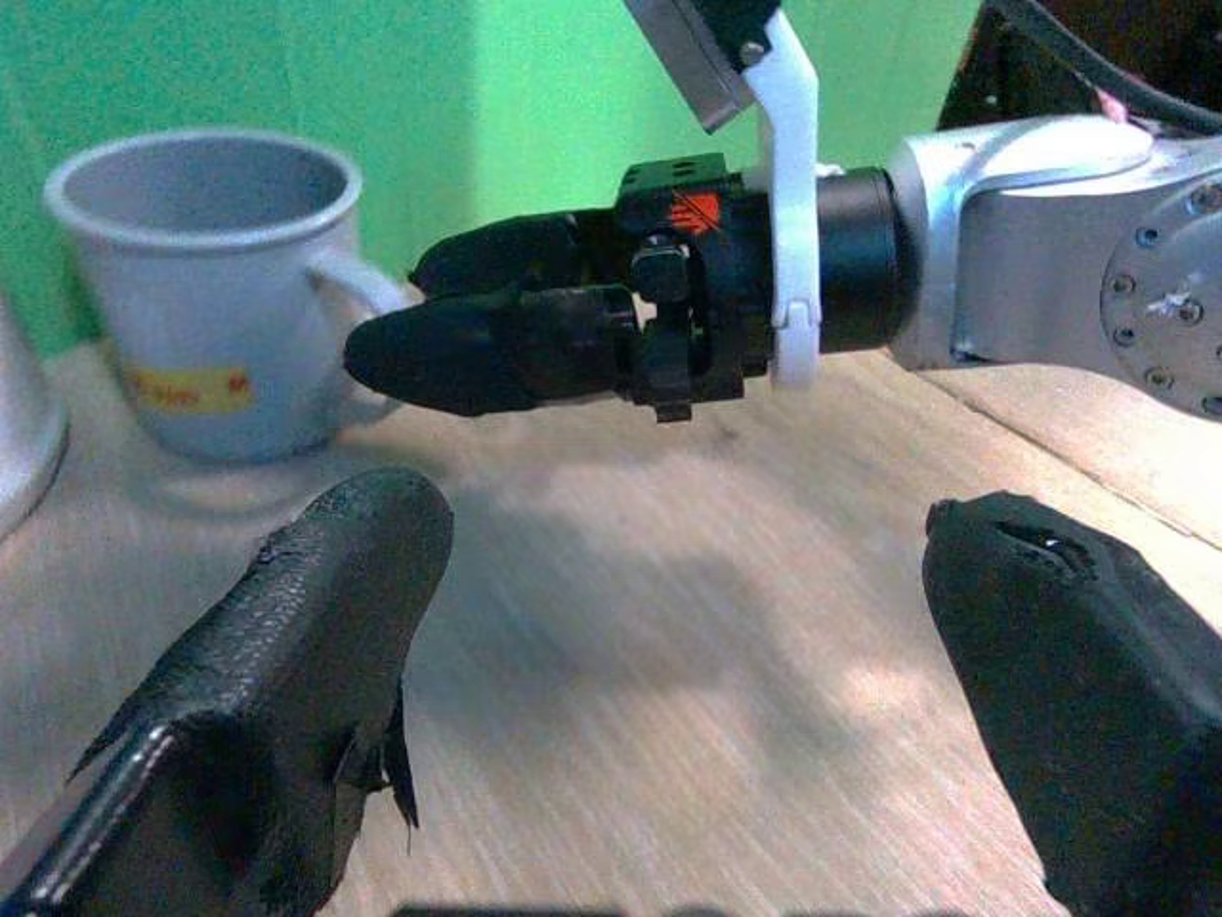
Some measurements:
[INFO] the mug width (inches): 3.0
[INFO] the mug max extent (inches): 4.2
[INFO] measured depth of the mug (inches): 7.9
